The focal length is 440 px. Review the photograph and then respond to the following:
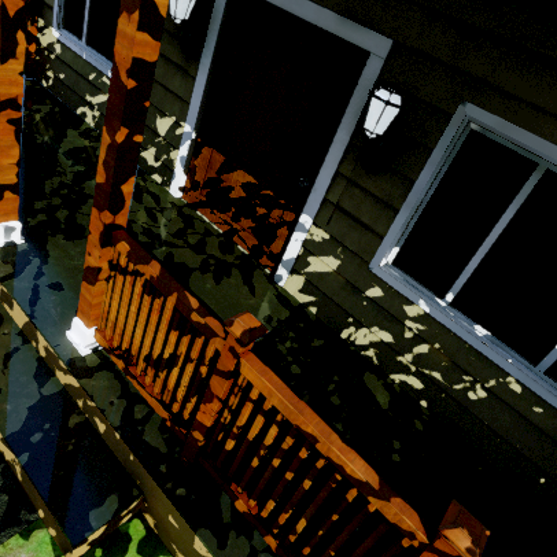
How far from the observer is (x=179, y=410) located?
9.07 ft

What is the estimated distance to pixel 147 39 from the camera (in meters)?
1.84

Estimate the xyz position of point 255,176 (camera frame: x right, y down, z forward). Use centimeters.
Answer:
(-21, -97, 409)

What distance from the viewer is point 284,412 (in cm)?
189

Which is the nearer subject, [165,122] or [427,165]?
[427,165]

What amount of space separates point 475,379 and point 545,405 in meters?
0.46

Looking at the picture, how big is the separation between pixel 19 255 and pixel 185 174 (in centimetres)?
187

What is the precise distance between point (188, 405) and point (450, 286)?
2010 millimetres

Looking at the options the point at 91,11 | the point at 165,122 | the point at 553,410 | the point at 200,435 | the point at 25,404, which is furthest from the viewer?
the point at 91,11

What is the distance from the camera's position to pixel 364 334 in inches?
146

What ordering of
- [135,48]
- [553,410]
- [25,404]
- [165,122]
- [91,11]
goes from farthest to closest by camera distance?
[91,11] > [165,122] > [553,410] > [25,404] > [135,48]

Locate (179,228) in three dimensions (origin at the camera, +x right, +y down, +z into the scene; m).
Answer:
(-0.97, -0.50, 4.32)

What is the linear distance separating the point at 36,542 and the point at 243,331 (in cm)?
165

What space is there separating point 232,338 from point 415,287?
1.85m

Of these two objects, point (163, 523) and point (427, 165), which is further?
point (427, 165)

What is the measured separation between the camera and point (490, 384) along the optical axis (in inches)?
124

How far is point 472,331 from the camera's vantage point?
3.12 meters

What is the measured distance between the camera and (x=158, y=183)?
192 inches

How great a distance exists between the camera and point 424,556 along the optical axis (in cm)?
161

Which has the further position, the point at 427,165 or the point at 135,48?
the point at 427,165

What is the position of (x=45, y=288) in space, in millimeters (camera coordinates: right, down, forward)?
(-1634, 63, 3161)

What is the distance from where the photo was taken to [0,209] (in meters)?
3.17

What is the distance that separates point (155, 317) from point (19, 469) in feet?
3.66
